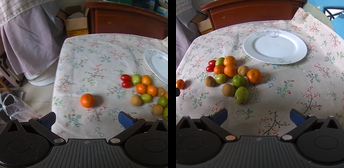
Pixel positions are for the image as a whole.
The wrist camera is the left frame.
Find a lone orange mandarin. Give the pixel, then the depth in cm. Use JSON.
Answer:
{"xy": [87, 100], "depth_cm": 19.7}

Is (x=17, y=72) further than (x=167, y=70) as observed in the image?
Yes

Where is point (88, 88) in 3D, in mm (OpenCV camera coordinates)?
(12, 10, 245)

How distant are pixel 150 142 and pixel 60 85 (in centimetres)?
23.5

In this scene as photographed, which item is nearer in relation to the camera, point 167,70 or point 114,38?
point 167,70

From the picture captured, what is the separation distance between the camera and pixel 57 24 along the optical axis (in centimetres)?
43.9

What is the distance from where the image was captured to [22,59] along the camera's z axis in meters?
0.45

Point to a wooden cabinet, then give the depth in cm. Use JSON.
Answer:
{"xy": [128, 22], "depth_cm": 33.6}

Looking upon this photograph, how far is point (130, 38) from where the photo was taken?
0.37m

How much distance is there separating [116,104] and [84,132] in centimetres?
9.8

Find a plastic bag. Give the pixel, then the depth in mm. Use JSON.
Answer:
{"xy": [18, 107], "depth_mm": 439}

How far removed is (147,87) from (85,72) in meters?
0.18

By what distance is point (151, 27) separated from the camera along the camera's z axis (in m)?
0.33

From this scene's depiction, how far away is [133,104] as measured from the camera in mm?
198

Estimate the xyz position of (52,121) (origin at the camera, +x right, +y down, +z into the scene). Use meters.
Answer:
(-0.044, 0.052, 0.121)

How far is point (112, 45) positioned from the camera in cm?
35.5

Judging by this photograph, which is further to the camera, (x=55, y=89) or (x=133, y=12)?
(x=133, y=12)

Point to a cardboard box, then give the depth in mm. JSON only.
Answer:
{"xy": [76, 26], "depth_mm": 474}

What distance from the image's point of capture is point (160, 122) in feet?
0.23

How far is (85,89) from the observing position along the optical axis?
242 millimetres

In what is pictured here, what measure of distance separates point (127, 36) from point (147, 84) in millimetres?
287
